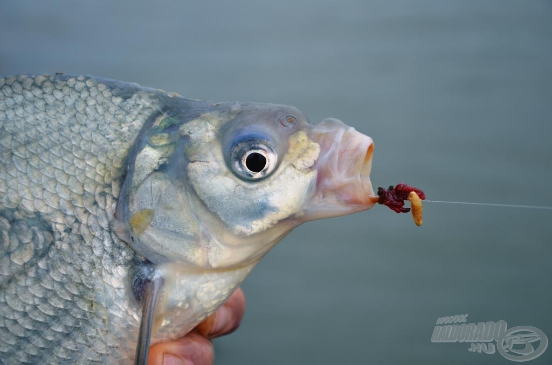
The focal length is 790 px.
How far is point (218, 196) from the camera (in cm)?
22.5
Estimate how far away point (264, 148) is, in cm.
22.3
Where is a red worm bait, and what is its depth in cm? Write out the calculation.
Pixel: (399, 198)
Endpoints: (377, 189), (421, 207)
Size in the image = sqrt((421 - 377)^2 + (207 - 189)^2) = 48 px
Real size ≈ 1.4 cm
Depth = focal length * real size / size in the image = 790 * 1.4 / 48 = 23.0 cm
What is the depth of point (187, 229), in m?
0.228
